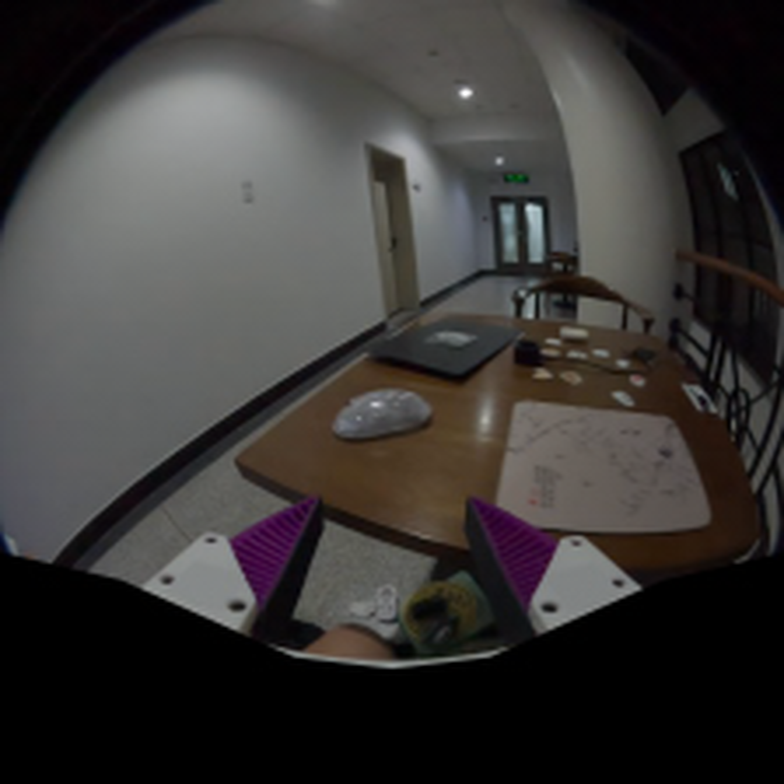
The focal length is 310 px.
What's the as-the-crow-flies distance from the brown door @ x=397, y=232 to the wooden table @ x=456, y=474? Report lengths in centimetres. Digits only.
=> 386.5
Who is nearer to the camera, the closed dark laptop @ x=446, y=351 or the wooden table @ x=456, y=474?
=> wooden table
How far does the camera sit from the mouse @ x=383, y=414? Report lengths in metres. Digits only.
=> 0.364
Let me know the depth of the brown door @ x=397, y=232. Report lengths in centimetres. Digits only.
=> 353.4
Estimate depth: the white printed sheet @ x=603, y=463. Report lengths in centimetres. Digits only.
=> 25.2
